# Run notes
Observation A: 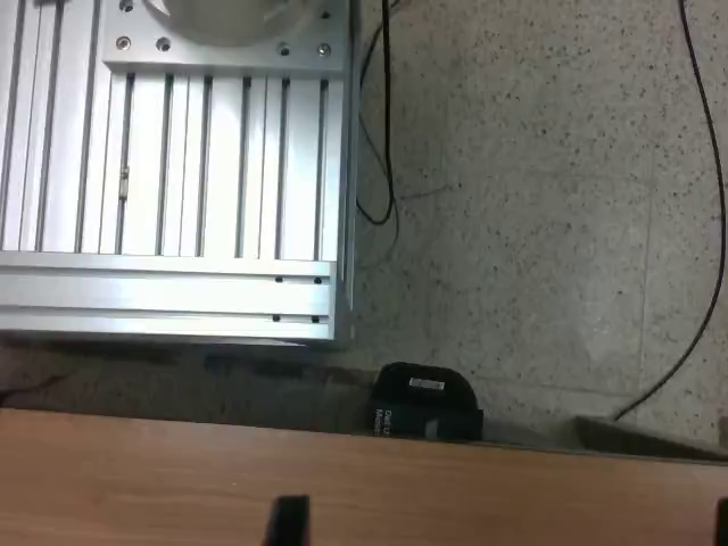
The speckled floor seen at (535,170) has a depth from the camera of 136.2 cm.
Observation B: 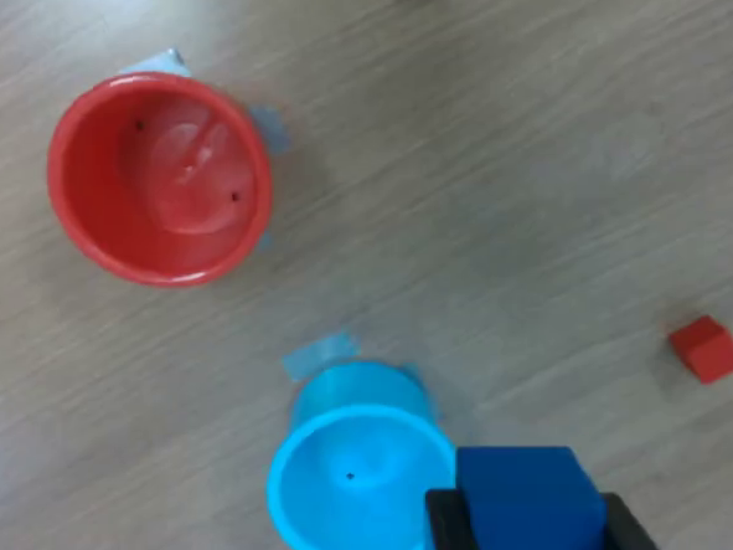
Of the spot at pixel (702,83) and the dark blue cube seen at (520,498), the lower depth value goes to the dark blue cube seen at (520,498).
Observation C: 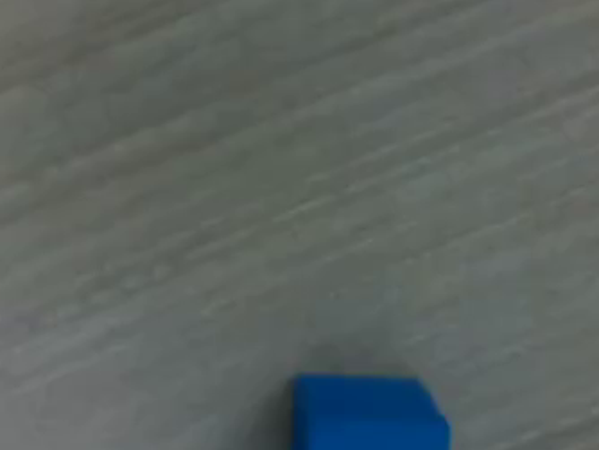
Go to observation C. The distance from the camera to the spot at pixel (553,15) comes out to 21.1 cm.
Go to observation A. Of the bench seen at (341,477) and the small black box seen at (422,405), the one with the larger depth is the small black box.
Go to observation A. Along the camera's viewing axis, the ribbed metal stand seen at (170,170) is 59.5 cm out.
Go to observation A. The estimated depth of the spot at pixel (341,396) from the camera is 130.8 cm.
